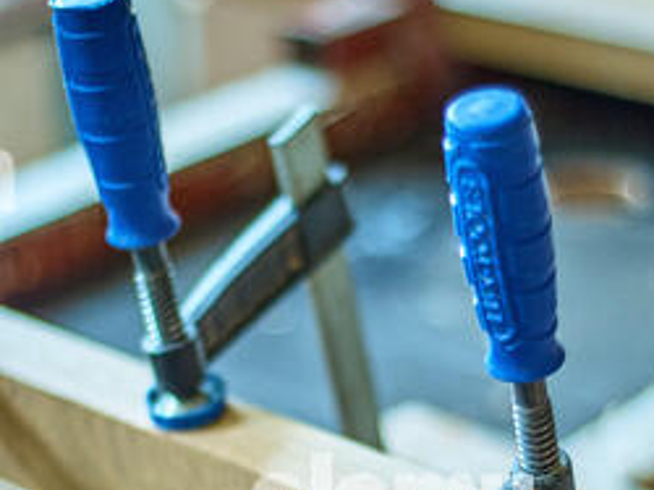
A gripper closing on the ribbed plastic grip at pixel (506, 229) needs an opening of about three centimetres.
The real-world length of the ribbed plastic grip at pixel (506, 229) comes to approximately ten centimetres.
Relative to the camera, the ribbed plastic grip at pixel (506, 229) sits at a depth of eighty-six centimetres.
The screw thread at pixel (158, 300) has a depth from the camera of one hundred seven centimetres.
